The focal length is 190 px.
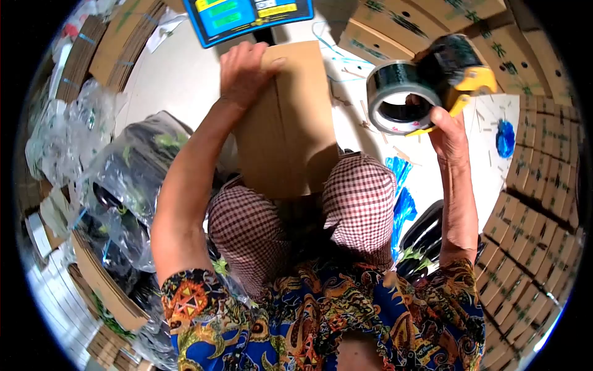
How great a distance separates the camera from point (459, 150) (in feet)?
0.594

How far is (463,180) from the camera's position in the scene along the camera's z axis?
8.26 inches

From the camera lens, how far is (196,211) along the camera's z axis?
22.2cm

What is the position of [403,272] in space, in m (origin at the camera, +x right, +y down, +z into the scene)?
(0.460, 0.387, 0.707)

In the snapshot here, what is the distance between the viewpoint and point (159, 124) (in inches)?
18.22

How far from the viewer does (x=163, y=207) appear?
18.4 cm

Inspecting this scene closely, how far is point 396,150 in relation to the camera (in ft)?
2.078

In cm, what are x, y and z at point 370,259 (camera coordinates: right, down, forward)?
(12.4, 13.1, 31.0)

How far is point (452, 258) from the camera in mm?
242

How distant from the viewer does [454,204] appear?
0.790ft

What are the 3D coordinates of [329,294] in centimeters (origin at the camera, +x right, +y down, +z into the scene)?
(4.1, 15.8, 24.6)

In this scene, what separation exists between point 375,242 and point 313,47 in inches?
14.05

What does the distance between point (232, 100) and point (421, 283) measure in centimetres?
43.0

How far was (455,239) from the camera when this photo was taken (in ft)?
0.828

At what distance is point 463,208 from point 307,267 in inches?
11.67

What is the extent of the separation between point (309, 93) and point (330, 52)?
0.404 metres
